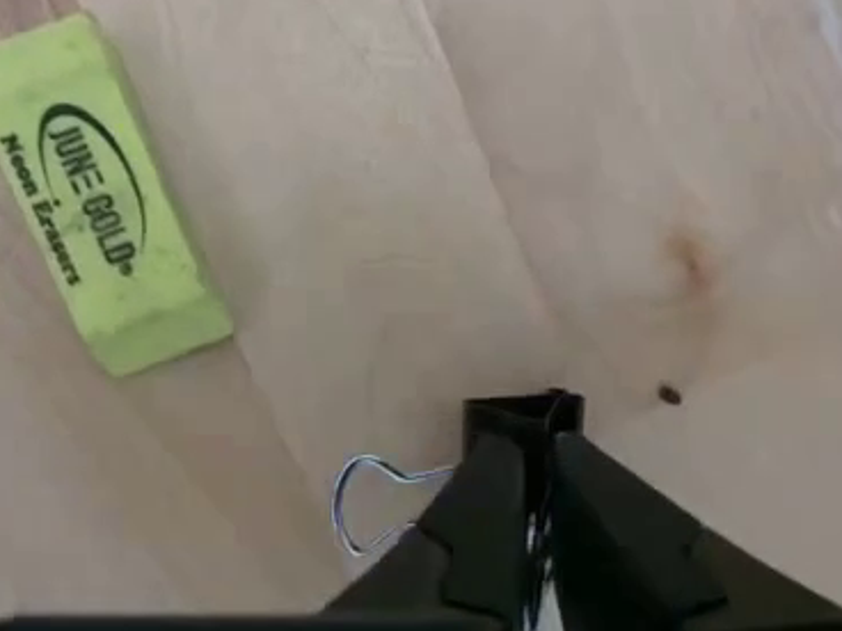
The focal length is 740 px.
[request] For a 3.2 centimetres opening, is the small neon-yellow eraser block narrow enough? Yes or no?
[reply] Yes
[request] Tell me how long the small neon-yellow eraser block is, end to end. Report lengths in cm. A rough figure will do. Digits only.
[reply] 5
